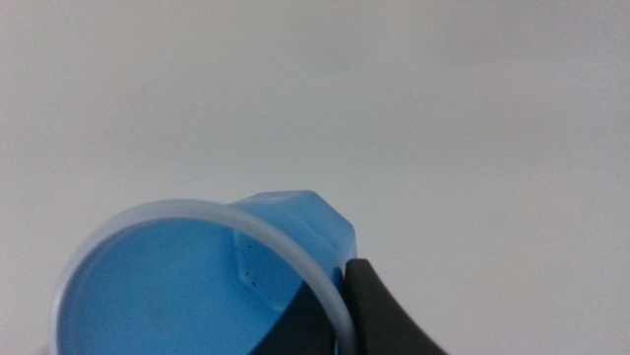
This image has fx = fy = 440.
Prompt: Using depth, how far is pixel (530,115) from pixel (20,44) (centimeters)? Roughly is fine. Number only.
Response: 35

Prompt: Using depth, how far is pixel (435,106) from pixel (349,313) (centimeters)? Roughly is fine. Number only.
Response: 21

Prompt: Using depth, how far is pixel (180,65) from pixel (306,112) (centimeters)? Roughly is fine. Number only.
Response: 9

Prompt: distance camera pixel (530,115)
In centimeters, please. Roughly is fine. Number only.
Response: 28

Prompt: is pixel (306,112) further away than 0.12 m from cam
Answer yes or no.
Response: yes

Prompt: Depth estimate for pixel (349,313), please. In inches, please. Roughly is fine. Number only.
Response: 4

